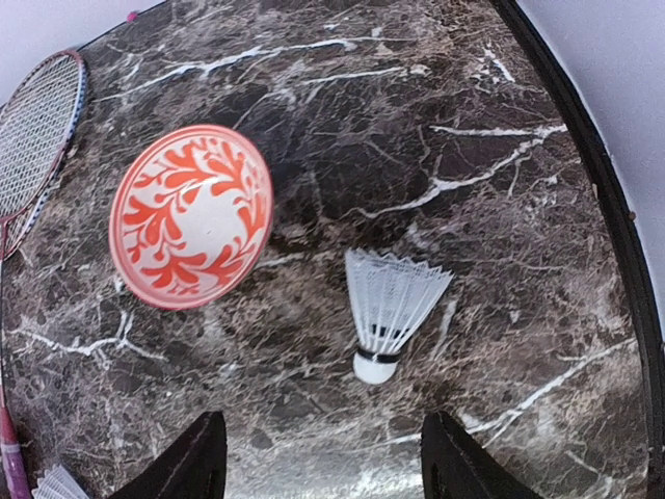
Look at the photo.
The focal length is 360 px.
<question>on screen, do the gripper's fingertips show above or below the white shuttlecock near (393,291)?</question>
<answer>Below</answer>
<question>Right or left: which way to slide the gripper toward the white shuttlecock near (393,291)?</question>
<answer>Right</answer>
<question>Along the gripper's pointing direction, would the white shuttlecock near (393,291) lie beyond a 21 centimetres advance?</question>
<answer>No</answer>
